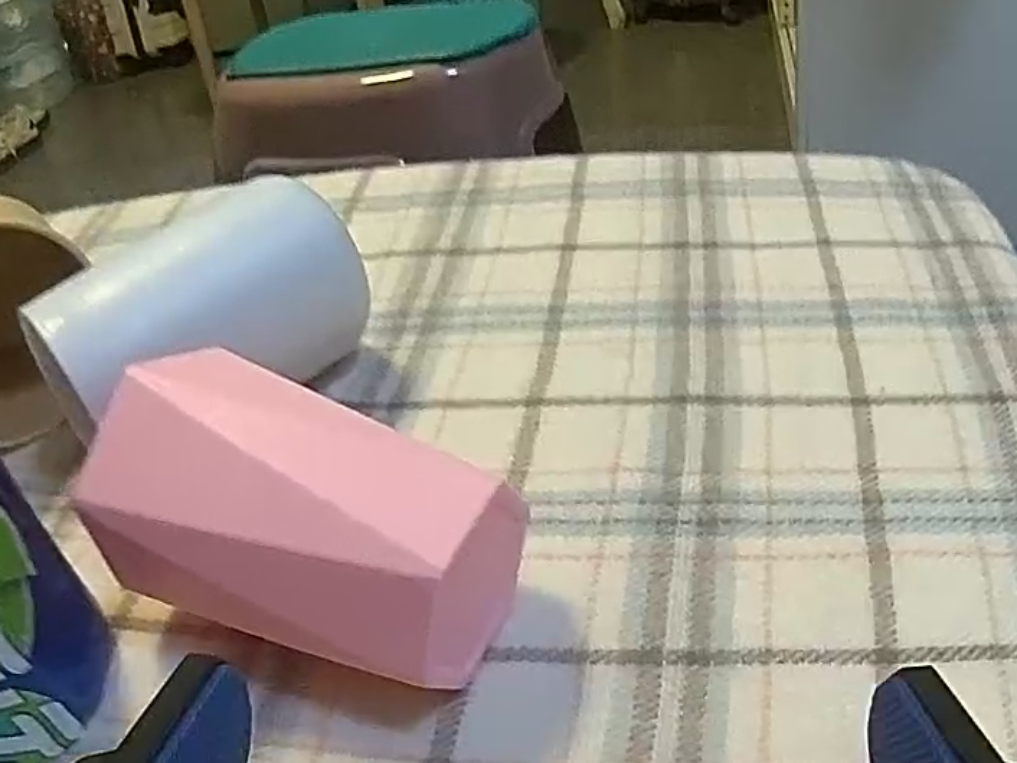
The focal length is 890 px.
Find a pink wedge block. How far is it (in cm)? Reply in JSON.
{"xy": [231, 490], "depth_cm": 18.1}
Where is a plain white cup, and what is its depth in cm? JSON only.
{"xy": [255, 275], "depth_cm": 25.2}
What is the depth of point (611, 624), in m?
0.212
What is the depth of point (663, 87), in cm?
183.6
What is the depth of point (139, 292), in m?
0.234
